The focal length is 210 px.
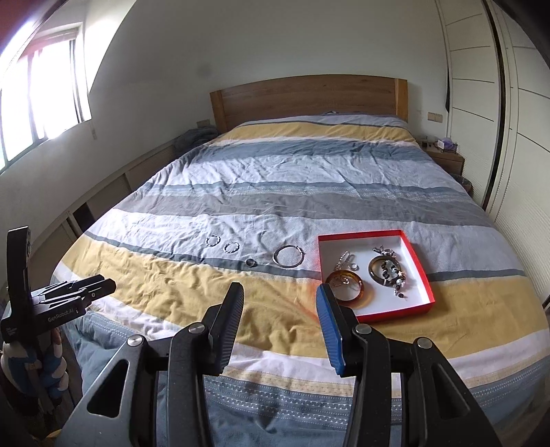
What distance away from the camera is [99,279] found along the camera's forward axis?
0.690 feet

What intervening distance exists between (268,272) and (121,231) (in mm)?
626

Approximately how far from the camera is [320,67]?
141.3 cm

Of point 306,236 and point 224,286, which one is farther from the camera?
point 306,236

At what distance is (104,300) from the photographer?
1.320ft

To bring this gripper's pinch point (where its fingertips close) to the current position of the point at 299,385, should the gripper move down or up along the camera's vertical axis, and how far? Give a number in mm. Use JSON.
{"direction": "down", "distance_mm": 181}

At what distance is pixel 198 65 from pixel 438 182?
2.30 metres

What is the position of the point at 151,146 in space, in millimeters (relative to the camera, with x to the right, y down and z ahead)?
(-1223, -830, 1618)

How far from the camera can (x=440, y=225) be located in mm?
477

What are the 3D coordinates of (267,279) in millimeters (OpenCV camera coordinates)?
(-26, 94, 437)

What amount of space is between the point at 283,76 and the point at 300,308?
1952 mm

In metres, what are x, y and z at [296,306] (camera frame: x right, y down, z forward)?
(0.030, 0.133, 0.374)

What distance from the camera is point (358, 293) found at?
1.236ft

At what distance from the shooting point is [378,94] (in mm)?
1404

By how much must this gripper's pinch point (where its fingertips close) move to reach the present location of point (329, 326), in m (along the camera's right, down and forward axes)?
(0.021, 0.005, -0.042)

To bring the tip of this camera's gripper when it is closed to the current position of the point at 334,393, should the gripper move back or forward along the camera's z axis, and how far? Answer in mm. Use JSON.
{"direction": "forward", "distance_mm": 96}

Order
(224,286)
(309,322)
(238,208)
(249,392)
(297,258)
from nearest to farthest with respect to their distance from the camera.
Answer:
1. (249,392)
2. (309,322)
3. (224,286)
4. (297,258)
5. (238,208)

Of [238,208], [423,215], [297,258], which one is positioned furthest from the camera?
[238,208]

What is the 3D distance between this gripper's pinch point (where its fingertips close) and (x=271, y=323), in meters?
0.25

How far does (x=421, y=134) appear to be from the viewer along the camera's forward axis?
154.4 centimetres

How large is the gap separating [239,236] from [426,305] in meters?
0.47

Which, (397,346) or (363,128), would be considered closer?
(397,346)

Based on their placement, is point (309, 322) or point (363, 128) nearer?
point (309, 322)

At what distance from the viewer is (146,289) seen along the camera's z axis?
0.44 meters

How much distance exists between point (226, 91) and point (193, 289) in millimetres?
2002

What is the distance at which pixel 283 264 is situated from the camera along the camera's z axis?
466mm

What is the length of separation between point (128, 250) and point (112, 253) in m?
0.07
